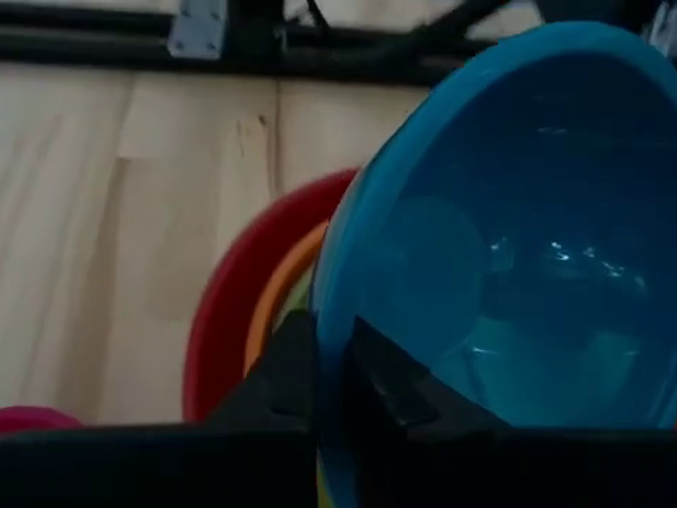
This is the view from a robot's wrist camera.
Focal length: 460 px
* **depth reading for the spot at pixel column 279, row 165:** 15.9 in
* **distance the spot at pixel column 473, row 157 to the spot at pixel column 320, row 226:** 4.9 in
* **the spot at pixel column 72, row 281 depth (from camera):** 12.5 in
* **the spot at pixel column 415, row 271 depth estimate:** 5.8 in
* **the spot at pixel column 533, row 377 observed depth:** 6.6 in
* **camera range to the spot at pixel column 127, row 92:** 16.7 in
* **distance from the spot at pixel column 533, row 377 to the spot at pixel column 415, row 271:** 2.5 in
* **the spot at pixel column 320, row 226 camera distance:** 10.2 in
